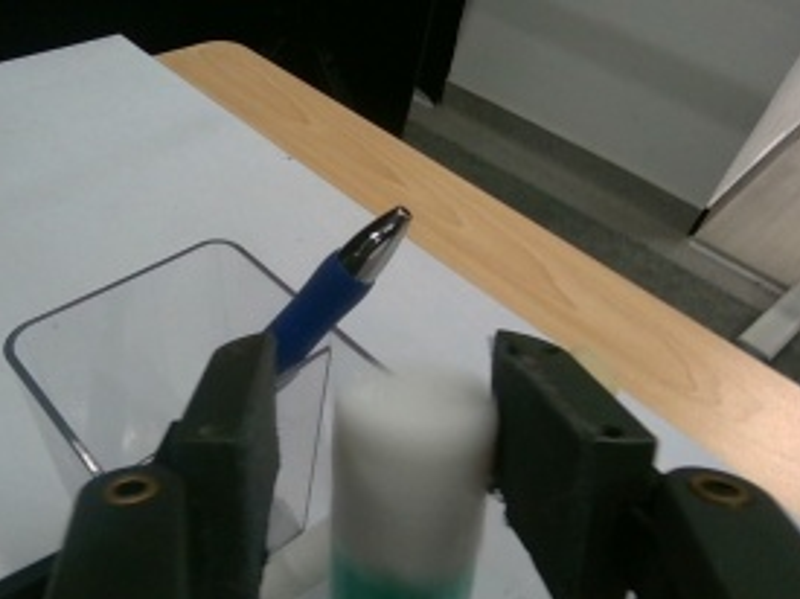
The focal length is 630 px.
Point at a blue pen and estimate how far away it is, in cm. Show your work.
Pixel: (336, 289)
Edge pixels: (317, 267), (354, 304)
Size in pixels = √((354 - 317)² + (304 - 267)²) = 52 px
Physical size ≈ 1.1 cm
Depth = focal length · physical size / size in pixels = 630 · 1.1 / 52 = 13.3 cm
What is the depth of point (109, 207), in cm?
33.0
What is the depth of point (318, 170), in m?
0.41
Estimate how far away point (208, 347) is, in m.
0.18
